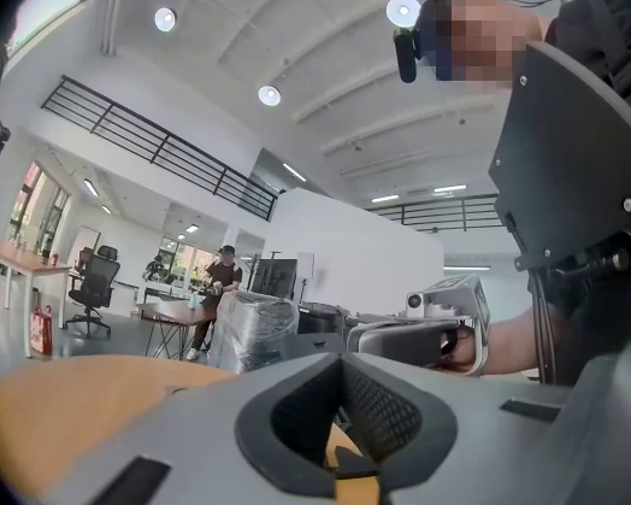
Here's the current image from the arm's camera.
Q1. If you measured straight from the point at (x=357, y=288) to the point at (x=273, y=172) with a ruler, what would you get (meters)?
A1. 7.75 metres

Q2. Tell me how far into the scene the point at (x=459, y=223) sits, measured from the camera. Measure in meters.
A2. 4.37 metres

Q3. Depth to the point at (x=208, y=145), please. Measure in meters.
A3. 5.04 metres

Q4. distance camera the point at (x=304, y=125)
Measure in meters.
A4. 6.79 metres

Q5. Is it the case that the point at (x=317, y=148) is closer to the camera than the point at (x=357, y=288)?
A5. nope

